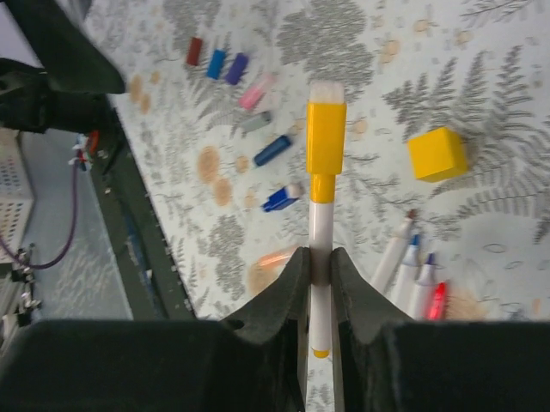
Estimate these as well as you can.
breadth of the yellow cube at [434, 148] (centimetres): 3.2
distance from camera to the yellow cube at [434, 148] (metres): 0.218
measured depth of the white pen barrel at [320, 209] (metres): 0.135
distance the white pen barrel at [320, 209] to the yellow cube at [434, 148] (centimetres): 11.3
